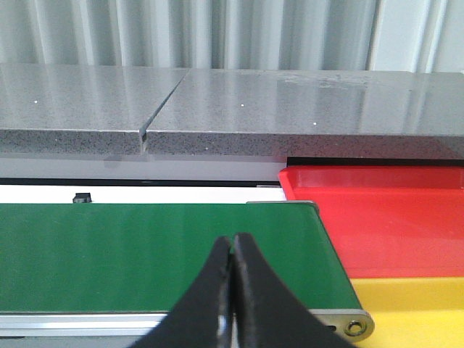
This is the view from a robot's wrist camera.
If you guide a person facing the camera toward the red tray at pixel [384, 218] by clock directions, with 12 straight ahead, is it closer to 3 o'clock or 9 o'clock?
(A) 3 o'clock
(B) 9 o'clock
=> B
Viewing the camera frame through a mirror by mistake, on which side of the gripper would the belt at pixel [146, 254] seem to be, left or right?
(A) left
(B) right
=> B
